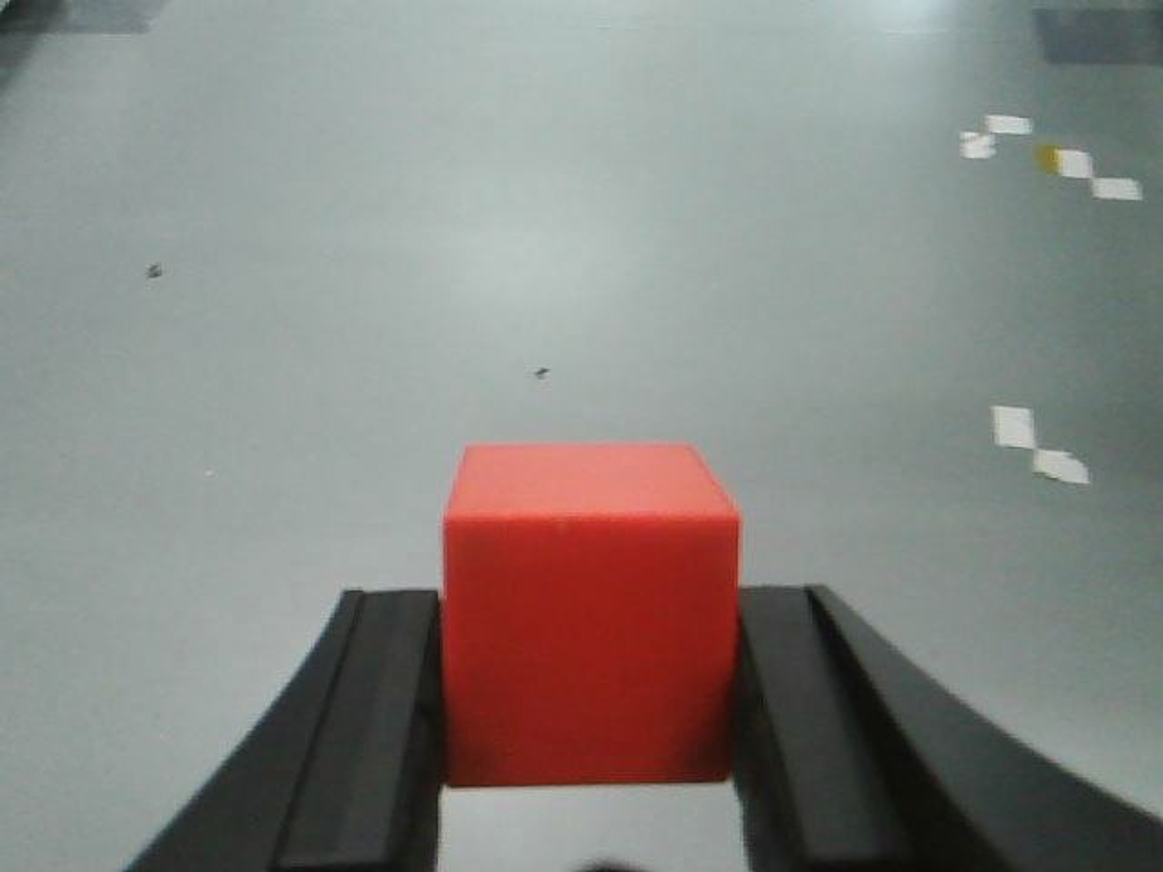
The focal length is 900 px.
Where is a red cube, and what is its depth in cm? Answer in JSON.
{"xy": [591, 554], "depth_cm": 9.5}
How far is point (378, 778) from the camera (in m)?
0.077
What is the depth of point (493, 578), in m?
0.095
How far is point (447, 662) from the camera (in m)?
0.099
